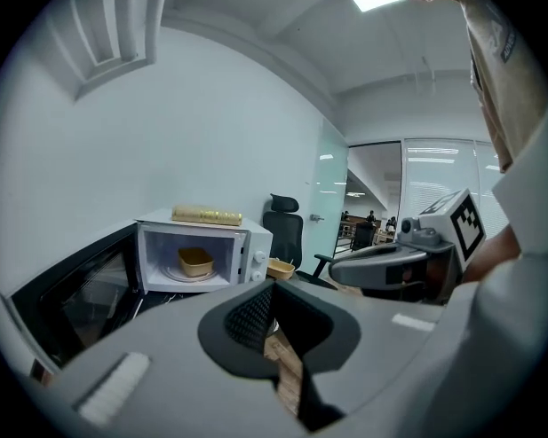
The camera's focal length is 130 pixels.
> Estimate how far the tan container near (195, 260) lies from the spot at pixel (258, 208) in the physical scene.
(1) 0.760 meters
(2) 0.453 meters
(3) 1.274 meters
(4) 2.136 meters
(1)
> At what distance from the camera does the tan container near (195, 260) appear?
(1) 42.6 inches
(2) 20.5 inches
(2)
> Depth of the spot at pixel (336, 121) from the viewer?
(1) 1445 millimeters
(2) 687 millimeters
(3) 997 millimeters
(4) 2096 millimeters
(4)
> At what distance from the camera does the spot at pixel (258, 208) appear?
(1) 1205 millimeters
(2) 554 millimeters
(1)
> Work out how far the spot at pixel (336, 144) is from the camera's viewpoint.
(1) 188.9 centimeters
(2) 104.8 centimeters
(1)
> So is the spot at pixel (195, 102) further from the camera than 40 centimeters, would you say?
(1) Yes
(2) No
(1)
